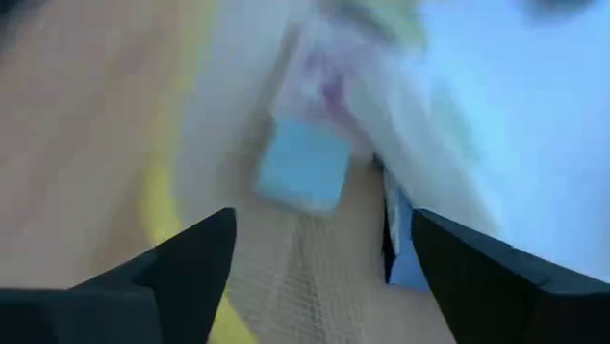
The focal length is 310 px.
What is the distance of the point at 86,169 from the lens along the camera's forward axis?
16.4cm

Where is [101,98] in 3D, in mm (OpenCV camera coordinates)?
(-120, -43, 183)

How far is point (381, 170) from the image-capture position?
205 mm

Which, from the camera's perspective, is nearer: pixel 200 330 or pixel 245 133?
pixel 200 330

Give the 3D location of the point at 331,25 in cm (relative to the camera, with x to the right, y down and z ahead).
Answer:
(2.1, -11.4, 24.3)

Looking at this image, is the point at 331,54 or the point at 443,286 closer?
the point at 443,286

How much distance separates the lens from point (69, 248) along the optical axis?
148 millimetres

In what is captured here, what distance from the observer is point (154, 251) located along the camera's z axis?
0.072 m

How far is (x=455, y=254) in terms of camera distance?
0.271 ft

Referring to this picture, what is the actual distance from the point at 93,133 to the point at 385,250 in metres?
0.178

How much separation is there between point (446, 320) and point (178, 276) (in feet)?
0.240

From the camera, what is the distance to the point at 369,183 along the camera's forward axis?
199mm

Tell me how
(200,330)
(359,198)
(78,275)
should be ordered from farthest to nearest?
(359,198), (78,275), (200,330)

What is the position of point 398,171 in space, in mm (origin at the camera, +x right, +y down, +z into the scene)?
(56, -1, 185)

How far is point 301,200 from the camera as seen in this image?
0.586 feet

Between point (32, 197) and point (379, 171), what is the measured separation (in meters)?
0.192

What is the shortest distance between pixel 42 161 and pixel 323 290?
0.162m

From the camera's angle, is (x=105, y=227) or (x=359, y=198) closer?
(x=105, y=227)

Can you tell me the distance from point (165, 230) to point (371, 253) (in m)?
0.113

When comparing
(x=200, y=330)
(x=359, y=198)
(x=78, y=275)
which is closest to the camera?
(x=200, y=330)

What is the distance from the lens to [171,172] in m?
0.174

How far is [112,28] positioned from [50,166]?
10.2cm

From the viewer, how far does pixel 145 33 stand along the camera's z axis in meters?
0.209
